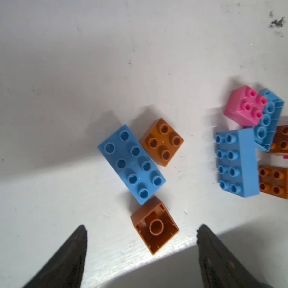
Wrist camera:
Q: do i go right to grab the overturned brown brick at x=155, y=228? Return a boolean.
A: true
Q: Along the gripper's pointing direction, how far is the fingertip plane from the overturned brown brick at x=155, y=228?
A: Roughly 3.8 centimetres.
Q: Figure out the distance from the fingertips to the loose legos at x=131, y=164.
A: It measures 6.0 centimetres.
